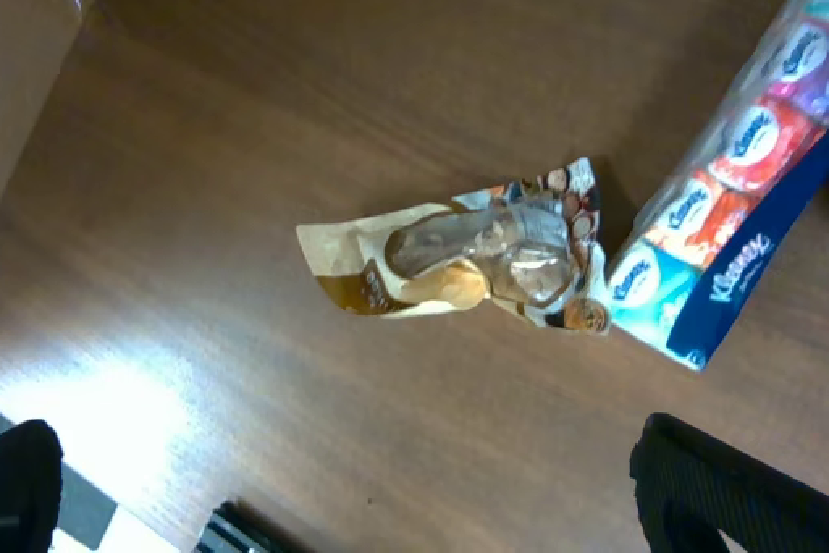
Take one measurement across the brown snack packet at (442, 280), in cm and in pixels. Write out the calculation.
Physical span ≈ 17.9 cm
Edges: (340, 305), (598, 244)
Span in pixels = √((598 − 340)² + (305 − 244)²) = 265 px
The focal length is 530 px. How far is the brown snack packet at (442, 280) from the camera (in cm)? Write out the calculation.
Distance from the camera = focal length × physical span ÷ span in pixels = 530 × 17.9 ÷ 265 = 35.8 cm
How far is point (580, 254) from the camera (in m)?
0.350
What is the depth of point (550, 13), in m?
0.408
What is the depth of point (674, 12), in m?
0.385
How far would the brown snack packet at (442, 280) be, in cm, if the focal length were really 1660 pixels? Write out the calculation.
Distance from the camera = focal length × physical span ÷ span in pixels = 1660 × 17.9 ÷ 265 = 112.1 cm
